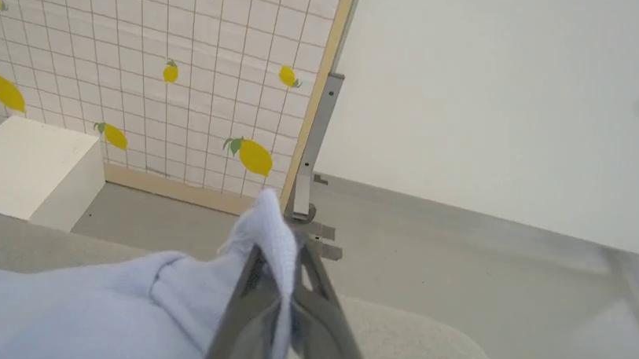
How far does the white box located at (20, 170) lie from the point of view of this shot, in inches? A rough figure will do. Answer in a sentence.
That's 29 inches.

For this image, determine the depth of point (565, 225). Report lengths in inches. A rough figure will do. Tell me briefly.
47 inches or so.

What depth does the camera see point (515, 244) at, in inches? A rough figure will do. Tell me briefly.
Approximately 51 inches.

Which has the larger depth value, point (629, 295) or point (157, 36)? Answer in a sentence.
Point (629, 295) is farther.

